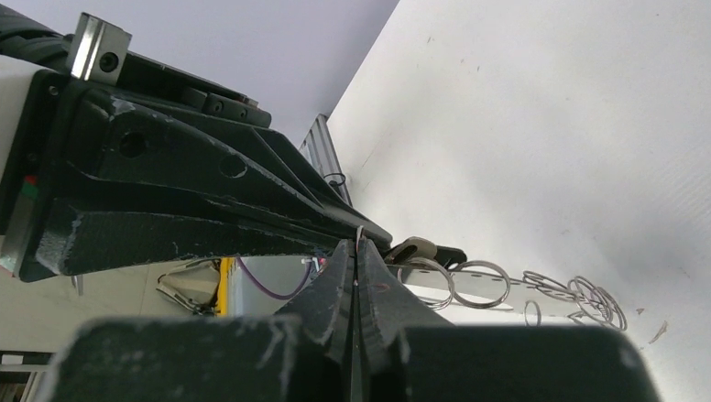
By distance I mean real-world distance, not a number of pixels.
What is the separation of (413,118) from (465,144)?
0.12 m

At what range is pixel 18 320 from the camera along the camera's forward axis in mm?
2376

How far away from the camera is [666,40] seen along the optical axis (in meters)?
0.29

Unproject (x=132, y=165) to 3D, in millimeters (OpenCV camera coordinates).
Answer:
(-63, -10, 111)

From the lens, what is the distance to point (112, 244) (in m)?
0.12

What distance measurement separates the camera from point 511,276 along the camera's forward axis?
1.148ft

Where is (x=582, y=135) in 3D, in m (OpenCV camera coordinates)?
(0.189, -0.054, 0.325)

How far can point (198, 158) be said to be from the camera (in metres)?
0.13

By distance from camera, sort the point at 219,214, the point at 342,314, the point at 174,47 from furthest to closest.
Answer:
1. the point at 174,47
2. the point at 219,214
3. the point at 342,314

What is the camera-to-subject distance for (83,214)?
0.353 ft

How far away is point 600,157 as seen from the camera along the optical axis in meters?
0.31

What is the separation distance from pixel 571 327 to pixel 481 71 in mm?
466

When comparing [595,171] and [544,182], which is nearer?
[595,171]

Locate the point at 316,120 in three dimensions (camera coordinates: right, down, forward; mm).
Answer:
(-83, -173, 849)

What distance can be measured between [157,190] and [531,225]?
1.023 feet

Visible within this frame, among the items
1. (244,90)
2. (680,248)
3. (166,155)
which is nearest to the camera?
(166,155)

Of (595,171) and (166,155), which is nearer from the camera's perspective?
(166,155)

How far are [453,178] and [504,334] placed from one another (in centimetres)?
42.8

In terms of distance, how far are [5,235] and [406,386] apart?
13.2cm

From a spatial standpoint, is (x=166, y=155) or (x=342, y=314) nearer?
(x=342, y=314)

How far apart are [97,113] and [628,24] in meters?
0.38

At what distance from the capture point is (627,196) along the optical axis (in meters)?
0.28

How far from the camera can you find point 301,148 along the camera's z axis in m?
0.89
